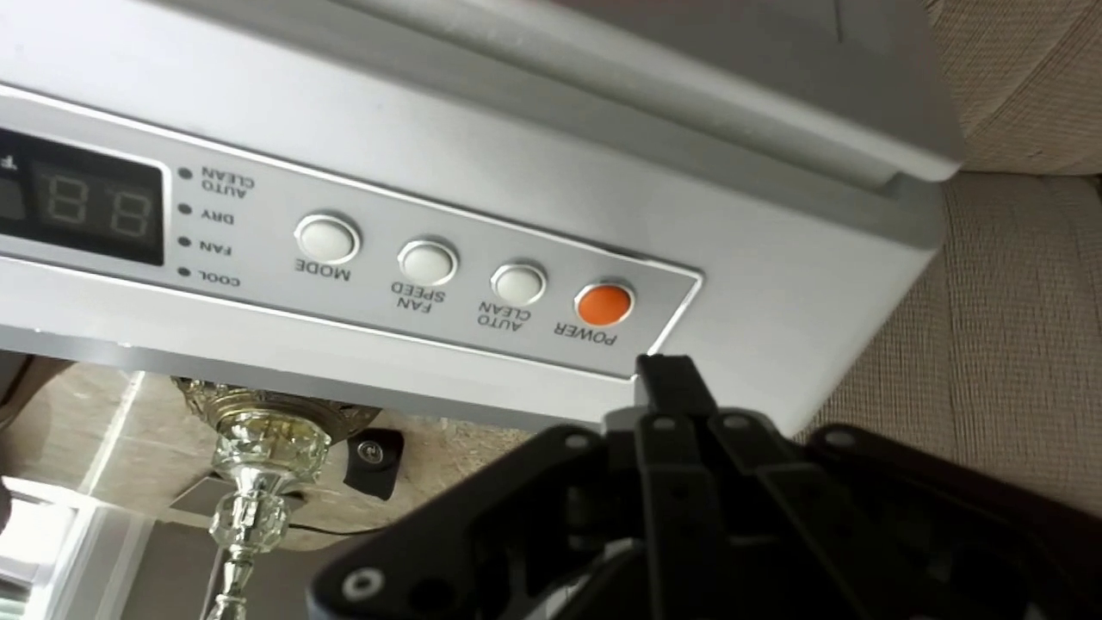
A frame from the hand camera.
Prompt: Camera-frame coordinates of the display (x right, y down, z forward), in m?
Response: [-0.108, -0.026, 0.146]

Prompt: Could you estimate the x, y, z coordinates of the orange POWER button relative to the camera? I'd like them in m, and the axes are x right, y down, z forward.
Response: [0.014, -0.002, 0.183]

